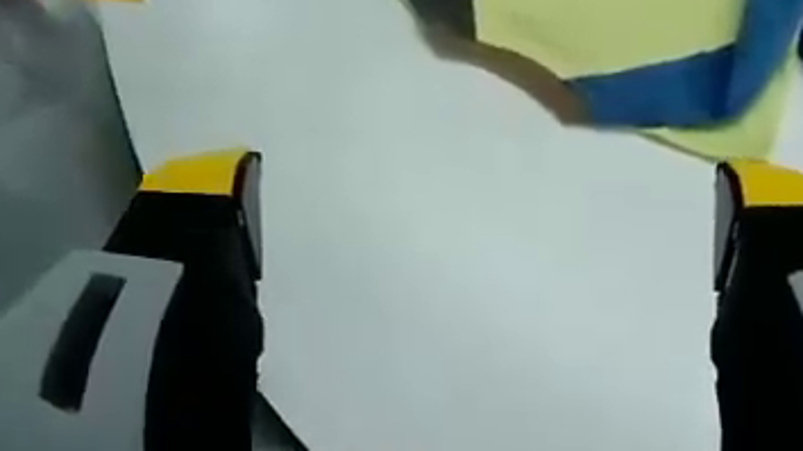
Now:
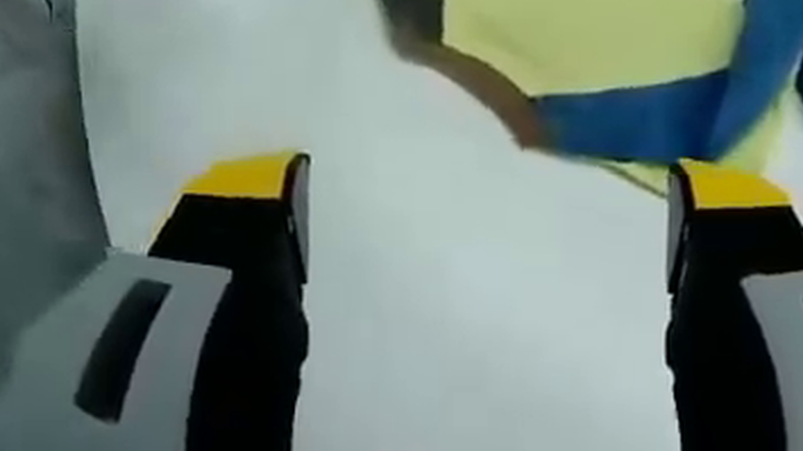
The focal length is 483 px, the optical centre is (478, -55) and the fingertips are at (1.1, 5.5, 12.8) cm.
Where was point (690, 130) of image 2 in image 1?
[709, 97]
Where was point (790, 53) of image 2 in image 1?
[790, 25]
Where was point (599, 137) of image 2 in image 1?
[629, 109]
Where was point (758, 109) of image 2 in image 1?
[767, 75]
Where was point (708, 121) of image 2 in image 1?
[723, 88]
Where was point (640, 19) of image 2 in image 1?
[653, 6]
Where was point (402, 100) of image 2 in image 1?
[442, 94]
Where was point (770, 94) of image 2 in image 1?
[776, 62]
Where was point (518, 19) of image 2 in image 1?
[544, 13]
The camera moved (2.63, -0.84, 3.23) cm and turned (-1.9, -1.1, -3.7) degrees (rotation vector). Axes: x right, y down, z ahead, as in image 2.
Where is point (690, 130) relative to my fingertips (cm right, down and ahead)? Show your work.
Match in image 1: (709, 97)
Lens distortion: large, but it has little effect on this depth
With the camera's turn undone = (709, 97) rotated by (1.9, 1.1, 3.7) degrees = (708, 96)
Parallax in y = 96 − 130 = -34 px
Pixels from centre = 96 − (-55) = 151 px
Depth = (focal length × move down − pixels from centre × move ahead) ÷ parallax = (483 × (-0.84) − 151 × 3.23) ÷ (-34) = (-405.72 − 487.73) ÷ (-34) = -893.45 ÷ (-34) = 26.3 cm
Right of the camera ≈ 13.1 cm
Down from the camera ≈ 11.5 cm
From the fingertips = (right, down, depth) − fingertips = (13.1, 11.5, 26.3) − (1.1, 5.5, 12.8) = (12.0, 6.0, 13.5) cm
Would the fingertips close on that exact spot? no
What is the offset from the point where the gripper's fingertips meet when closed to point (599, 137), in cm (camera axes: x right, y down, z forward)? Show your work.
Match in image 1: (629, 109)
Lens distortion: large, but it has little effect on this depth
With the camera's turn undone = (629, 109) rotated by (1.9, 1.1, 3.7) degrees = (627, 102)
Parallax in y = 102 − 137 = -35 px
Pixels from centre = 102 − (-55) = 157 px
Depth = (focal length × move down − pixels from centre × move ahead) ÷ parallax = (483 × (-0.84) − 157 × 3.23) ÷ (-35) = (-405.72 − 507.11) ÷ (-35) = -912.83 ÷ (-35) = 26.1 cm
Right of the camera ≈ 7.1 cm
Down from the camera ≈ 11.2 cm
From the fingertips = (right, down, depth) − fingertips = (7.1, 11.2, 26.1) − (1.1, 5.5, 12.8) = (6.0, 5.7, 13.3) cm
Would the fingertips close on that exact spot? no
